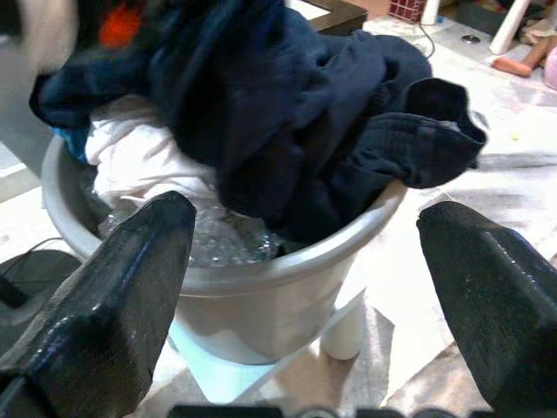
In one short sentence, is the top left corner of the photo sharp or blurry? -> The top left corner is blurry.
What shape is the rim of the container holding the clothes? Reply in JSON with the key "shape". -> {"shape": "round"}
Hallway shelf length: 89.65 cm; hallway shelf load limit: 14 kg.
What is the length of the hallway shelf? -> 89.65 cm
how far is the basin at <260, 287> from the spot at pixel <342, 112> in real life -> About 13.8 centimeters.
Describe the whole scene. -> A grey container holds a pile of dark and white fabric, along with some clear plastic. Two black gripper fingers reach in from the left and right sides. The surface around it is pale and marked, with various items in the background.
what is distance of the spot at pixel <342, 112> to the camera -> 25.5 centimeters, roughly.
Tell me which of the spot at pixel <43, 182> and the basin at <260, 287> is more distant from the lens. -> The spot at pixel <43, 182> sits farther back.
